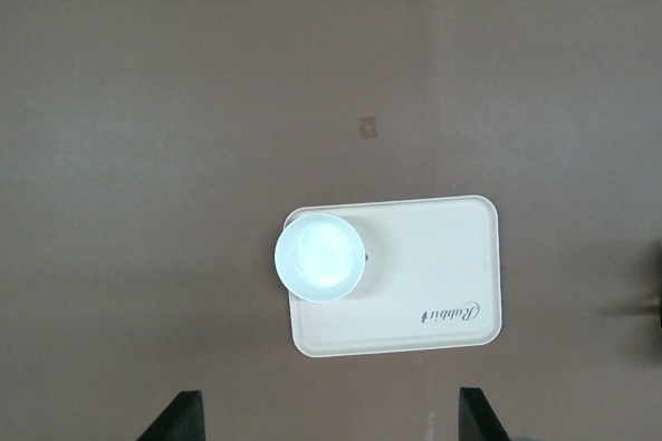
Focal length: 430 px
Your fingertips get to the white bowl at pixel x=318, y=248 if you move the hand 4.9 cm left, 0.3 cm up and 44.0 cm forward.
